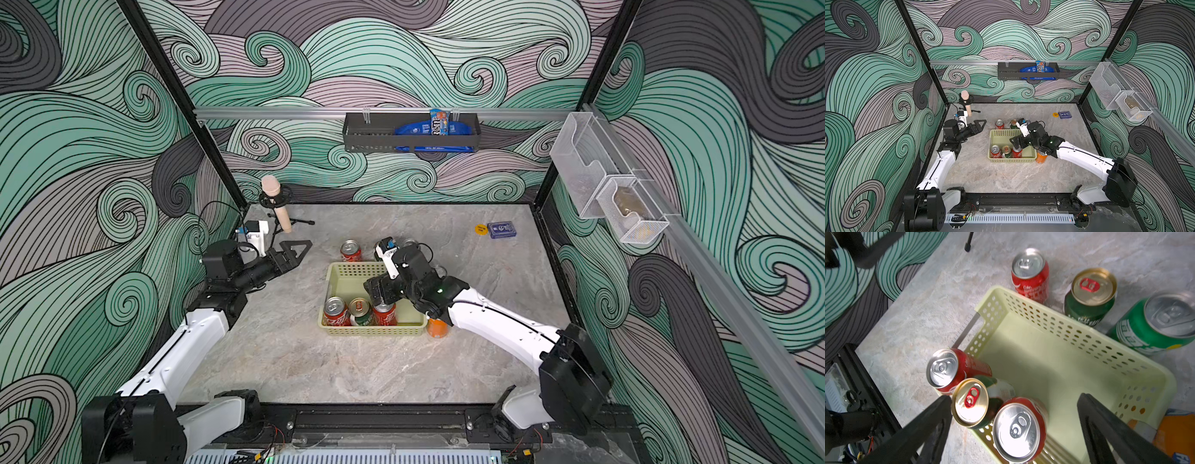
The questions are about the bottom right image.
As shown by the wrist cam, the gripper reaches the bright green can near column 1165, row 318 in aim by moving up.
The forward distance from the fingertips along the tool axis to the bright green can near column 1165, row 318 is 82 mm.
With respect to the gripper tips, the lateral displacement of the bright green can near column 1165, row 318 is 171 mm to the right.
